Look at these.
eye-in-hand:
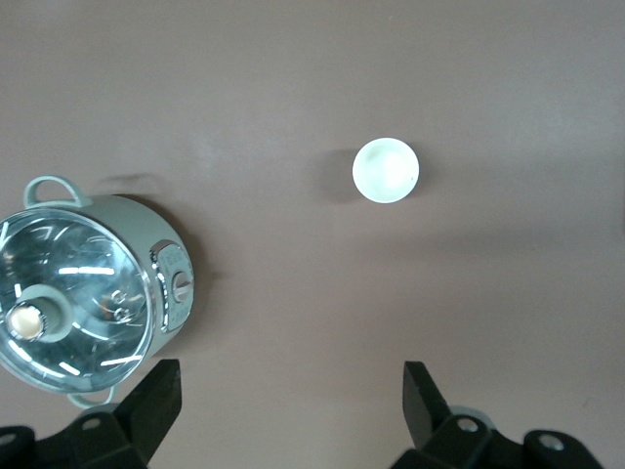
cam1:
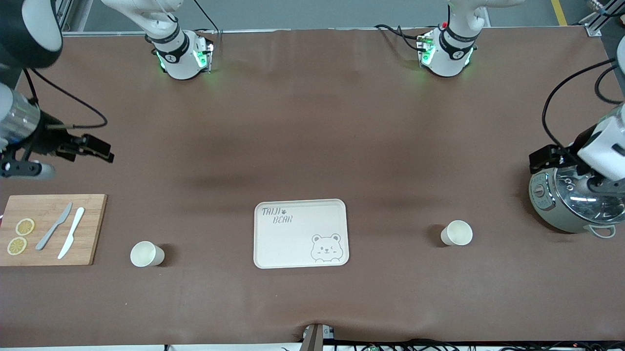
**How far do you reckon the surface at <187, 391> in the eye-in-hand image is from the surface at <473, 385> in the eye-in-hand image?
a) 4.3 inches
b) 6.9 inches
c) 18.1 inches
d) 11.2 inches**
c) 18.1 inches

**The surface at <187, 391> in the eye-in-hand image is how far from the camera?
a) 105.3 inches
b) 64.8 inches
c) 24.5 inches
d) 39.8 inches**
c) 24.5 inches

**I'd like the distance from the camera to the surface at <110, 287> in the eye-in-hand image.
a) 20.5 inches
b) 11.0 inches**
a) 20.5 inches

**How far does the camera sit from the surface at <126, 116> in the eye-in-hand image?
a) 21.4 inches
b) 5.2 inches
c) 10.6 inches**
a) 21.4 inches

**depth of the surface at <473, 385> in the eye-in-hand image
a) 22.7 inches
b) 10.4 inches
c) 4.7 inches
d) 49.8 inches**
a) 22.7 inches

